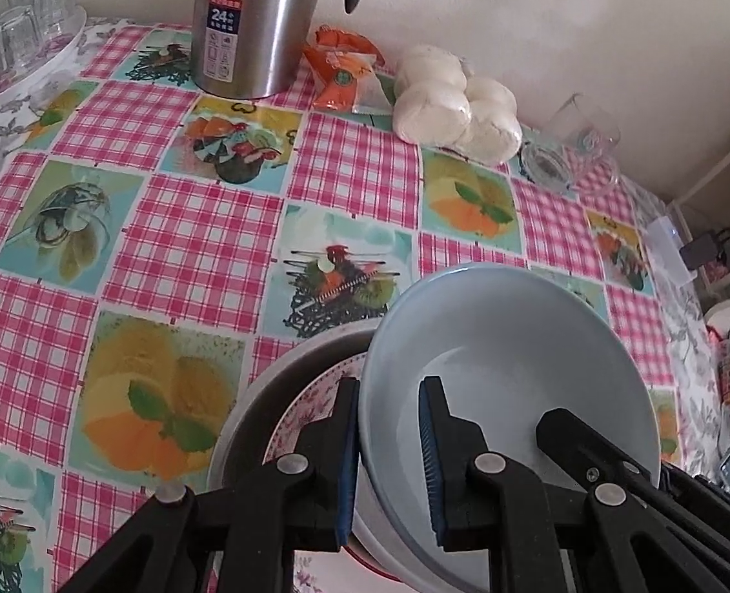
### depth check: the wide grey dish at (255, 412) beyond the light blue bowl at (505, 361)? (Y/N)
Y

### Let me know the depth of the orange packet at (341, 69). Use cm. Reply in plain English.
The camera is separated from the orange packet at (341, 69) by 36.5 cm.

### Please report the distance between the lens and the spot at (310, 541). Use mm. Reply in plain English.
Seen from the camera, the spot at (310, 541) lies at a depth of 68 mm.

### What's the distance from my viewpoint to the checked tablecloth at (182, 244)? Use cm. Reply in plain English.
The camera is separated from the checked tablecloth at (182, 244) by 28.4 cm.

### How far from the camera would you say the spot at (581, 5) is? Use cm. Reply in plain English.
The camera is separated from the spot at (581, 5) by 36.0 cm.

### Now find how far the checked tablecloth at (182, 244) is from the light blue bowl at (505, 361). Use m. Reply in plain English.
Straight-line distance, the light blue bowl at (505, 361) to the checked tablecloth at (182, 244): 0.247 m.

